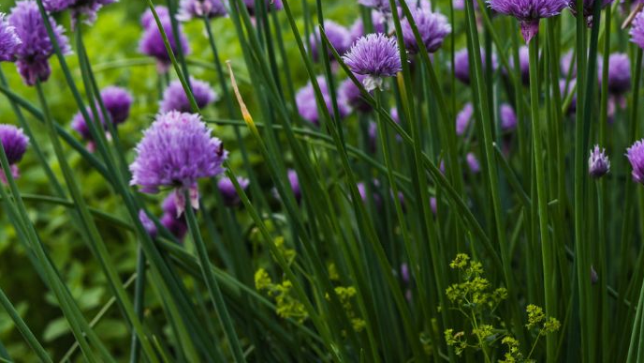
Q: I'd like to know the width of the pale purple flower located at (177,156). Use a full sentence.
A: The pale purple flower located at (177,156) is roughly 0.033 m across.
